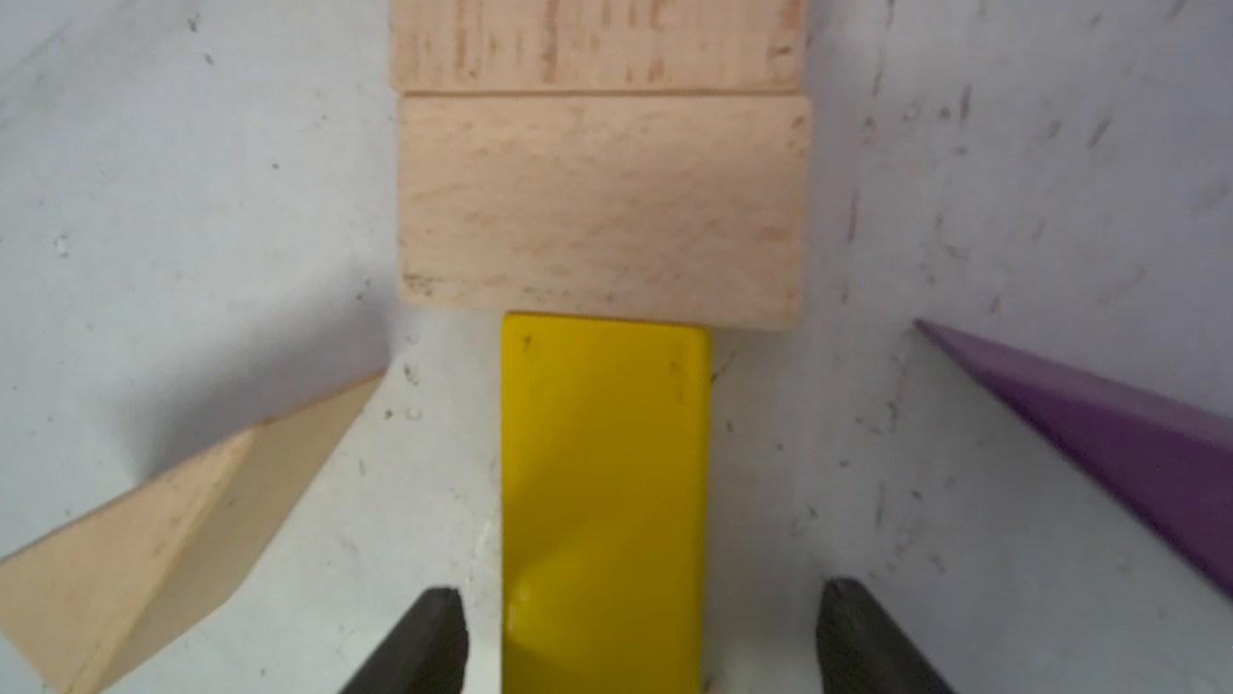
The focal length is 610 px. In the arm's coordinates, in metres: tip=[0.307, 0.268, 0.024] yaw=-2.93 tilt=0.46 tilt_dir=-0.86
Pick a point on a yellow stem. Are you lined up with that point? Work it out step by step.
Yellow stem: at (602, 454)
Where the gripper would land: (639, 622)
Error right in the picture ≈ -0.006 m
Error up in the picture ≈ 0.025 m
Picture right, in the arm's axes = (cos(yaw), sin(yaw)) = (cos(-2.93), sin(-2.93)) = (-0.978, -0.210)
Picture up, in the arm's axes = (-sin(yaw), cos(yaw)) = (0.210, -0.978)
Move = error right × picture right + error up × picture up = -0.006 × (-0.978, -0.210) + 0.025 × (0.210, -0.978) = (0.011, -0.023) m
Goal = tip + move = (0.307, 0.268) + (0.011, -0.023) = (0.318, 0.245) m
Length of the move = √(0.011² + (-0.023)²) = 0.025 m
Lined up (within 0.02 m)? 0.025 ≥ 0.02, so no
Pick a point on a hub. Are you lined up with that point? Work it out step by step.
Hub: at (602, 112)
Where the gripper would land: (639, 622)
Error right in the picture ≈ -0.005 m
Error up in the picture ≈ 0.073 m
Picture right, in the arm's axes = (cos(yaw), sin(yaw)) = (cos(-2.93), sin(-2.93)) = (-0.978, -0.210)
Picture up, in the arm's axes = (-sin(yaw), cos(yaw)) = (0.210, -0.978)
Move = error right × picture right + error up × picture up = -0.005 × (-0.978, -0.210) + 0.073 × (0.210, -0.978) = (0.020, -0.070) m
Goal = tip + move = (0.307, 0.268) + (0.020, -0.070) = (0.327, 0.198) m
Length of the move = √(0.020² + (-0.070)²) = 0.073 m
Lined up (within 0.02 m)? 0.073 ≥ 0.02, so no
